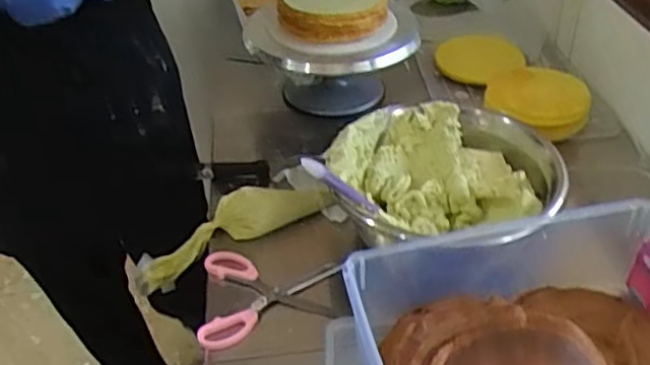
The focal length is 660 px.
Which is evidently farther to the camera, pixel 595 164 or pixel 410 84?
pixel 410 84

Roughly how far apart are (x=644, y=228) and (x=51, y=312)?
1512 mm

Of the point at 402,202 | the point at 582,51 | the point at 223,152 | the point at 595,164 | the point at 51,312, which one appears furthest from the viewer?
the point at 51,312

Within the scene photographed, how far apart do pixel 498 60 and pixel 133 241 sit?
2.417 ft

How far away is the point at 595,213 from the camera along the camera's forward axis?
716 mm

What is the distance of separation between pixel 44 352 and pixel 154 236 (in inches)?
28.92

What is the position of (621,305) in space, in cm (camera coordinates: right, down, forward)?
(33.1, 13.8, 73.4)

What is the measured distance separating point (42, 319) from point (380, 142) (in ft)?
4.057

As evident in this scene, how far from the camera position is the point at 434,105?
3.116 feet

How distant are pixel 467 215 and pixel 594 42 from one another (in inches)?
21.79

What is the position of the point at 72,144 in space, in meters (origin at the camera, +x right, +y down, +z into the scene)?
(-0.392, -0.060, 1.041)

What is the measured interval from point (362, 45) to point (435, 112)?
199 mm

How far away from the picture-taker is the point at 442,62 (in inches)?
46.65

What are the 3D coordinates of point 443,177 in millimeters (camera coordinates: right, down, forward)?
(165, -7, 916)

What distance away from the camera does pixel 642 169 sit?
983 millimetres

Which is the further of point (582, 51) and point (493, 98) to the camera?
point (582, 51)

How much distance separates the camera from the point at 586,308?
0.740 meters

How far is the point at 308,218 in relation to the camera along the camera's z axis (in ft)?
3.024

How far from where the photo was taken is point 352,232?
0.921 meters

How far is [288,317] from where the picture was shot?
79.1 centimetres

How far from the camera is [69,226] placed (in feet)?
3.886

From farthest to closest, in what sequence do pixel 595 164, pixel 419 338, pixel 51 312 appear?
pixel 51 312 > pixel 595 164 > pixel 419 338

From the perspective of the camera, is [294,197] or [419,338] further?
[294,197]
